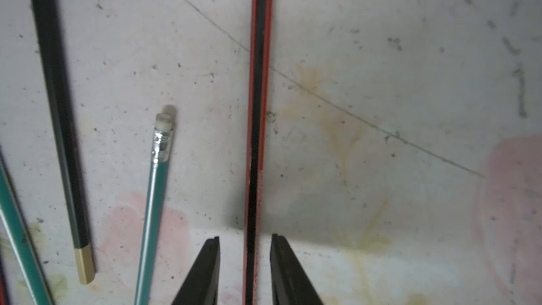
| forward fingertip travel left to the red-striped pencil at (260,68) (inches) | 1.0 |
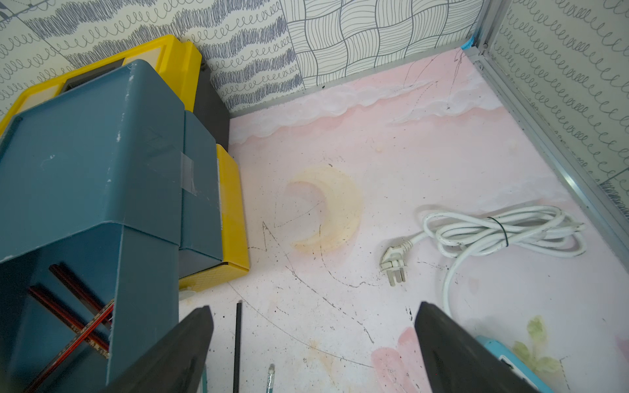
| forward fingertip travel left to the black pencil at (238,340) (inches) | 5.1 |
